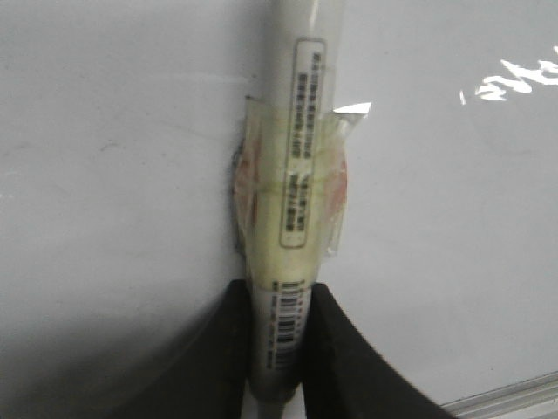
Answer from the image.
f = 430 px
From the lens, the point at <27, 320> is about 105 millimeters away.
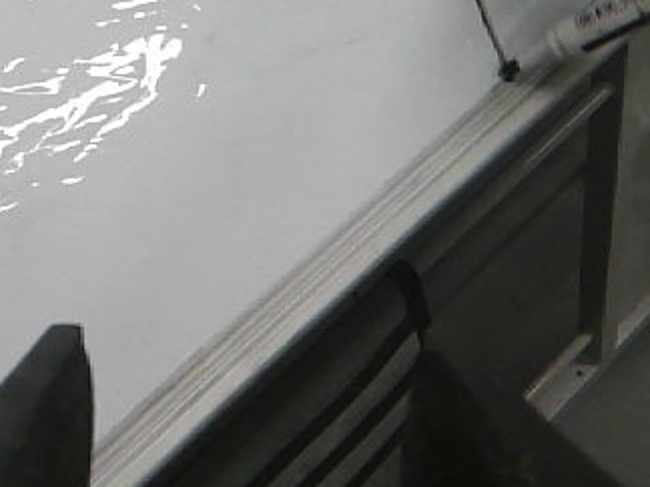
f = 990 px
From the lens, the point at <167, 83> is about 310 millimeters away.
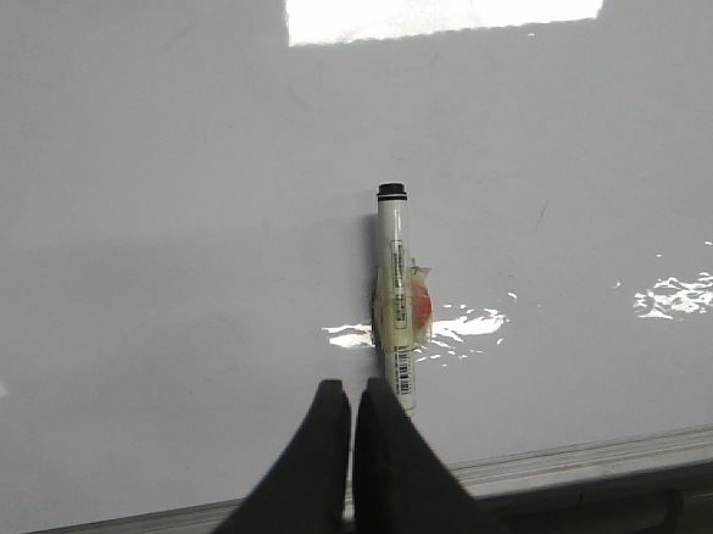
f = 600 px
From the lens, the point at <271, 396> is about 309 millimeters away.
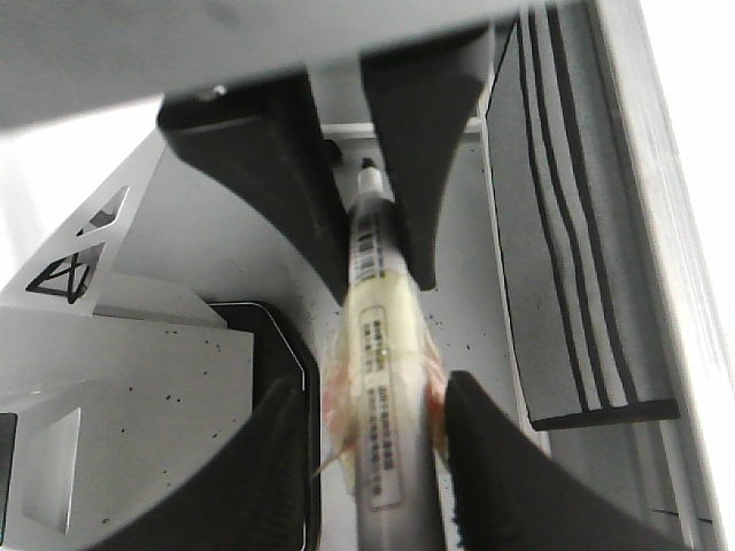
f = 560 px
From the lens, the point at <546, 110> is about 479 millimeters away.
